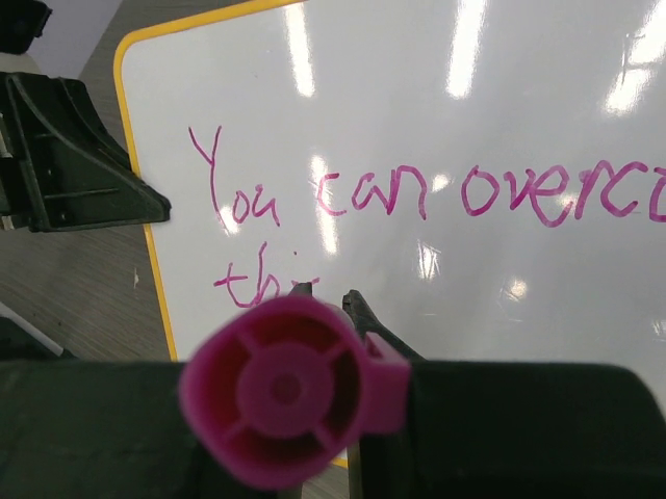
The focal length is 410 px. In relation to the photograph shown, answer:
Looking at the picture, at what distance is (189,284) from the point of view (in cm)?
28.1

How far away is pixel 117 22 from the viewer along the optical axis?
2.042 ft

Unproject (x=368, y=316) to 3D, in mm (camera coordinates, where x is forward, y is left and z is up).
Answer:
(114, -10, -19)

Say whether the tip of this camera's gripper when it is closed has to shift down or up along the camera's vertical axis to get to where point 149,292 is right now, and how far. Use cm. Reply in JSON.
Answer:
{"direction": "down", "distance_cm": 2.7}

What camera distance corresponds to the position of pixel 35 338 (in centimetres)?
46.1

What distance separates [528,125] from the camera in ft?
0.551

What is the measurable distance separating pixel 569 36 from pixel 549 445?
0.173 metres

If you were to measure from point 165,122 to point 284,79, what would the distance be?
89 mm

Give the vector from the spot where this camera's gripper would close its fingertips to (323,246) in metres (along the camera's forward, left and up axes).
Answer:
(0.076, 0.004, 0.019)

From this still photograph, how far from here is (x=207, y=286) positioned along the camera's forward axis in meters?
0.274

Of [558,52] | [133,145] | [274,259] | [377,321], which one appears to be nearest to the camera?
[377,321]

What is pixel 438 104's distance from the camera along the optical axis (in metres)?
0.181

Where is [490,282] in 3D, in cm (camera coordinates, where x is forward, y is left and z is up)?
(19.1, -7.3, -1.6)

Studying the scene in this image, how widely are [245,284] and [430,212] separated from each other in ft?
0.417

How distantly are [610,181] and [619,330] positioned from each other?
0.064 meters

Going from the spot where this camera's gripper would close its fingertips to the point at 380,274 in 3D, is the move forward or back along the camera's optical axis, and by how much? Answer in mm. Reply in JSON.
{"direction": "forward", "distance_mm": 66}

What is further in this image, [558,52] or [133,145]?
[133,145]

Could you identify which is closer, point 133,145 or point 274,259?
point 274,259

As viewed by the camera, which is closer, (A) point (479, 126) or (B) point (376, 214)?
(A) point (479, 126)

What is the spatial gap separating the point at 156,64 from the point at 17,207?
12.7 centimetres

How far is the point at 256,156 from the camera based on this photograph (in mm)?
229

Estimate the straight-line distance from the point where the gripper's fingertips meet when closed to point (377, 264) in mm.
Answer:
70

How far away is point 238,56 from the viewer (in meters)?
0.217

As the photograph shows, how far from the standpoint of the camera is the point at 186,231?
268 mm

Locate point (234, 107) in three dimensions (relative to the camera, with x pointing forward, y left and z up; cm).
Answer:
(22.7, 5.6, 7.9)

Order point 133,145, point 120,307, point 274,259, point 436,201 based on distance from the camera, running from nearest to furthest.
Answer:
1. point 436,201
2. point 274,259
3. point 133,145
4. point 120,307

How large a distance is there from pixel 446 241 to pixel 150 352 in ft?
1.048
